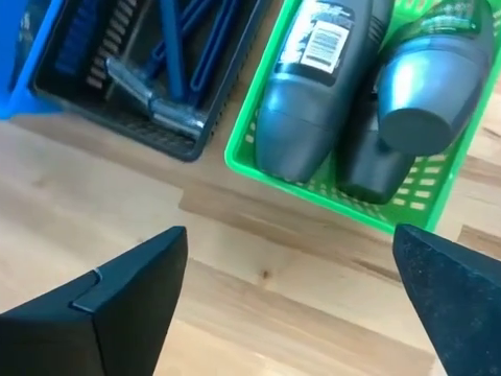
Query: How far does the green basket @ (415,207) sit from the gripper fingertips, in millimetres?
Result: About 107 mm from the green basket @ (415,207).
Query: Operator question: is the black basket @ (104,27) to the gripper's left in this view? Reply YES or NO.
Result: YES
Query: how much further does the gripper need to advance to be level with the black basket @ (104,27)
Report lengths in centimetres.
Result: The black basket @ (104,27) is 15.4 cm ahead.
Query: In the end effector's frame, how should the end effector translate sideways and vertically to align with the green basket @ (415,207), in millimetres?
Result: Move the gripper 72 mm to the right and 20 mm down.
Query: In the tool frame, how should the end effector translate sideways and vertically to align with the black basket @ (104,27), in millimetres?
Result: To center the black basket @ (104,27) on the tool axis, the gripper moves 121 mm to the left and 78 mm up.
